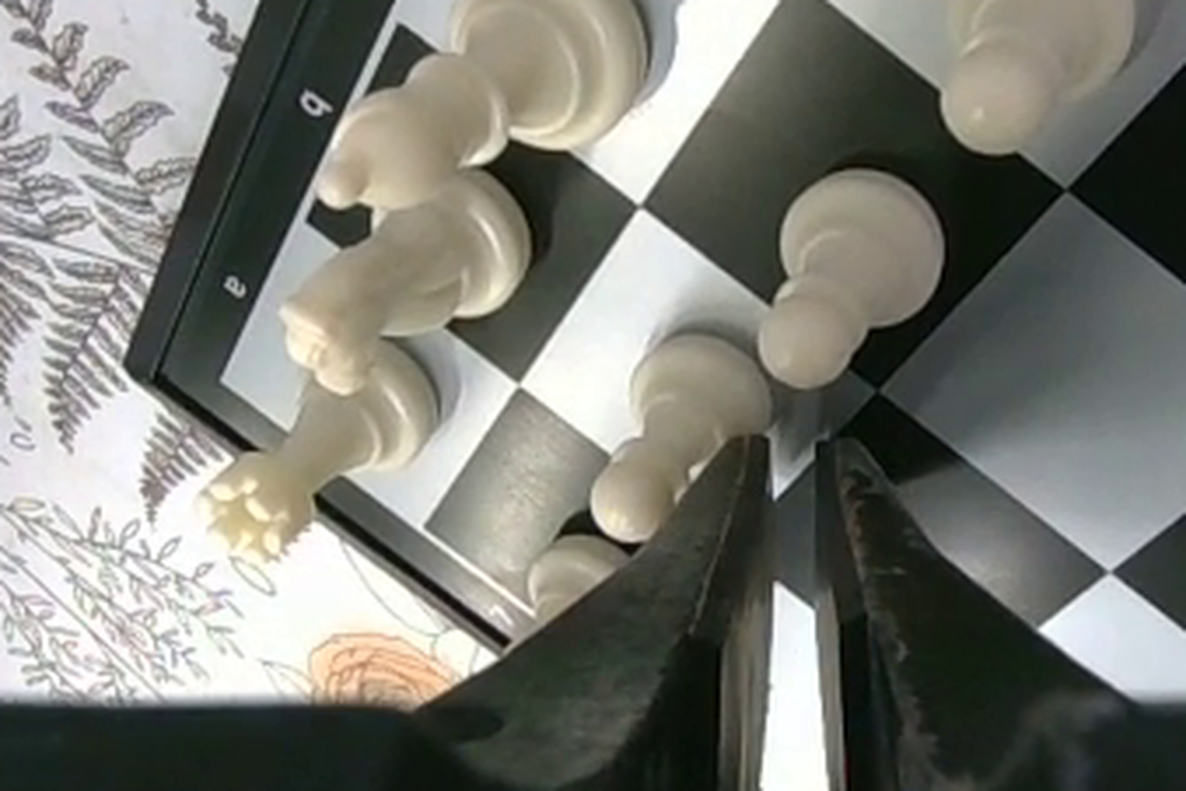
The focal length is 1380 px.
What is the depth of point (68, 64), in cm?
18.4
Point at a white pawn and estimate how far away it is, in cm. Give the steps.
Pixel: (862, 232)
Edges: (784, 222), (885, 324)
Size in the image = √((885 - 784)² + (324 - 222)²) = 144 px
Real size ≈ 1.4 cm
Distance = focal length · real size / size in the image = 1380 · 1.4 / 144 = 13.4 cm
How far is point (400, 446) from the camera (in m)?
0.165
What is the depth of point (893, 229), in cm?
12.9
